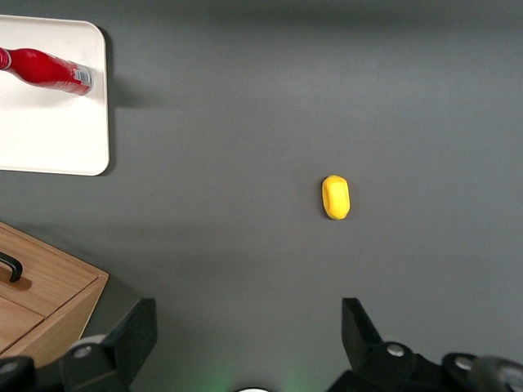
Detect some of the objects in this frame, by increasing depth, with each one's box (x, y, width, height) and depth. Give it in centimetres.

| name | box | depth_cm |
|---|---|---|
| red bottle | [0, 48, 94, 47] | 42.7 |
| wooden drawer box | [0, 223, 108, 143] | 47.9 |
| yellow object | [322, 175, 29, 45] | 55.5 |
| white tray | [0, 16, 109, 160] | 57.7 |

